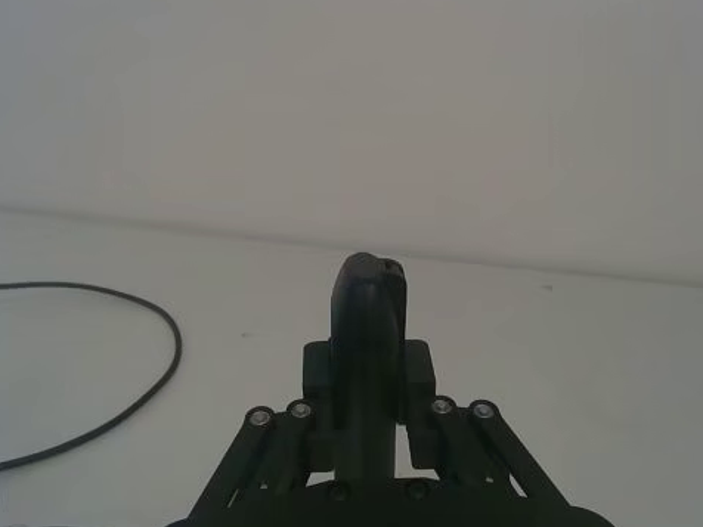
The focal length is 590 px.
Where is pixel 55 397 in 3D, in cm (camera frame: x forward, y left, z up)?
(38.0, 19.4, -8.8)

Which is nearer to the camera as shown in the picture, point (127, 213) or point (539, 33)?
point (539, 33)

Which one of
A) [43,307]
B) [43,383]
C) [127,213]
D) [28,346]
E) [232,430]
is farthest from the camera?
[127,213]

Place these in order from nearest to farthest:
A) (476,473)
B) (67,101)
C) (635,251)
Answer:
(476,473), (635,251), (67,101)

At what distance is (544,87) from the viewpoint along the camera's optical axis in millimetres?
501

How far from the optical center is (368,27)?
504mm

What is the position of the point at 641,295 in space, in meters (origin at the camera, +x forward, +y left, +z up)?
(0.518, -0.256, -0.028)

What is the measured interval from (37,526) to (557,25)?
1.647 ft

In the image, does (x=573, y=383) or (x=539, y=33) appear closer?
(x=573, y=383)

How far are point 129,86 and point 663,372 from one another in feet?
1.750

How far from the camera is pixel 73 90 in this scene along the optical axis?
1.910 ft

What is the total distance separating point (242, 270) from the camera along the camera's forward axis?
542 millimetres

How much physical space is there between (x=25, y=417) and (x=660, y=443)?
39.2cm

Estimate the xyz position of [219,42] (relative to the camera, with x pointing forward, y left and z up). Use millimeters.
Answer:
(533, 124, 207)

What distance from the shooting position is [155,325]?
458mm

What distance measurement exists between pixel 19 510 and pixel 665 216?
53.9 cm

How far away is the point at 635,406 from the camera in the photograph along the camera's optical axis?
1.276 feet

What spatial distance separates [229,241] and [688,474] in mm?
435

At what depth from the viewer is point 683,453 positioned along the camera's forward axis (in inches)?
13.85

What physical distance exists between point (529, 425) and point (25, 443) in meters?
0.306

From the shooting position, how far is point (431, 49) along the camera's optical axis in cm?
50.3

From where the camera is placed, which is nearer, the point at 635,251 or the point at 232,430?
the point at 232,430

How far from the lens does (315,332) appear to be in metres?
0.455
